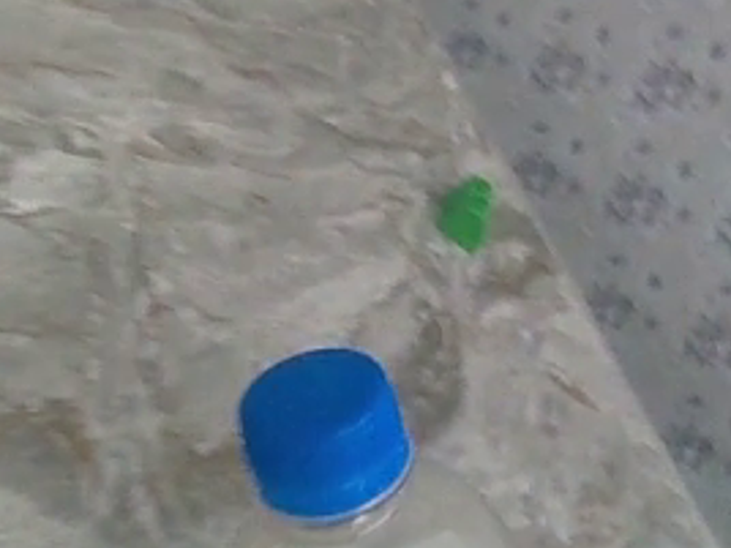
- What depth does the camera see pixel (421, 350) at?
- approx. 24.1 in
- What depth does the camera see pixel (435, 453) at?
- approx. 22.9 in
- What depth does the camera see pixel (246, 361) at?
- approx. 20.8 in
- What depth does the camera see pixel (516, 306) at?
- approx. 27.0 in
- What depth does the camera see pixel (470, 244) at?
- approx. 26.6 in
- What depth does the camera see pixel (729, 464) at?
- approx. 30.6 in
